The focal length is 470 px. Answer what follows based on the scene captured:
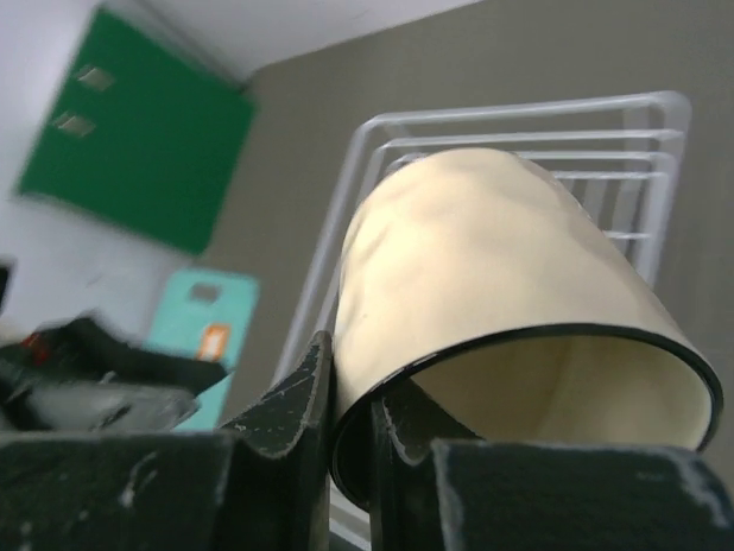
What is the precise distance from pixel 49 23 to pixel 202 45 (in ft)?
0.82

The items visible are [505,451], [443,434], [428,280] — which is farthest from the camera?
[428,280]

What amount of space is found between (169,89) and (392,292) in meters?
0.79

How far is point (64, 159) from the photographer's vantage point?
65.3 cm

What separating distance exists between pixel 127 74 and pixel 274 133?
0.786 feet

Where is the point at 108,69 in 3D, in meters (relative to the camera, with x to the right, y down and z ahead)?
(-0.387, -0.308, 0.689)

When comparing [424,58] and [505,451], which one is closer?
[505,451]

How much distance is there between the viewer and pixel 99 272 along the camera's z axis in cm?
77.6

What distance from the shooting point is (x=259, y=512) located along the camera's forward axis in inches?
1.21

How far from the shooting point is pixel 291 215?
0.72 meters

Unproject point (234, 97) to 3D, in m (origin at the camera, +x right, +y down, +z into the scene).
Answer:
(-0.239, -0.321, 0.838)

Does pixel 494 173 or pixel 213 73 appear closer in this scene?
pixel 494 173

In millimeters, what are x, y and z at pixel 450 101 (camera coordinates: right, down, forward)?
(111, -231, 618)

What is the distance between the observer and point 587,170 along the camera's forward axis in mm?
481

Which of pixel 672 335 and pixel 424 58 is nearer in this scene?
pixel 672 335

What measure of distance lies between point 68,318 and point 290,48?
0.60m

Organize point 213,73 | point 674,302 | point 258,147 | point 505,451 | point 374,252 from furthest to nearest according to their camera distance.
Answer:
point 213,73 > point 258,147 > point 674,302 > point 374,252 > point 505,451

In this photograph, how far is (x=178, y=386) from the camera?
34.6 centimetres

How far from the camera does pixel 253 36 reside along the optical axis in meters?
0.84

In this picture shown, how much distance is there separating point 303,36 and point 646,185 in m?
0.62

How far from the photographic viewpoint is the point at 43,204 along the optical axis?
649mm

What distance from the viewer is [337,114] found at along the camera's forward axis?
2.415 ft

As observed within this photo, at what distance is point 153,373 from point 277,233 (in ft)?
1.32
